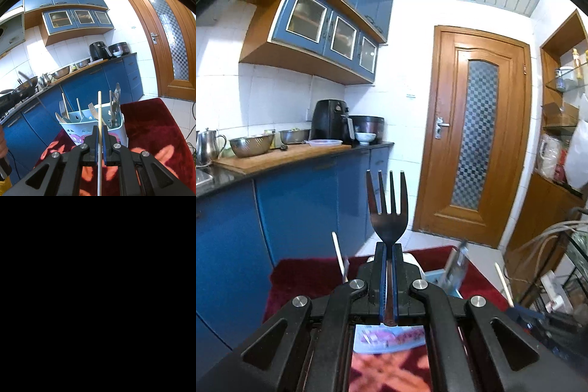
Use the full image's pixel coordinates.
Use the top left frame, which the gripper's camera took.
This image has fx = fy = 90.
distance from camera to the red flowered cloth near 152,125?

The depth is 29.6cm.

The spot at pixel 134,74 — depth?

Approximately 131.8cm.

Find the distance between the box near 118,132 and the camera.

Estimated at 22.4cm.

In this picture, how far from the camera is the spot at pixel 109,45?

Its depth is about 157.0cm.

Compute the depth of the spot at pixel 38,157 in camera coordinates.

I'd say 57.6cm.

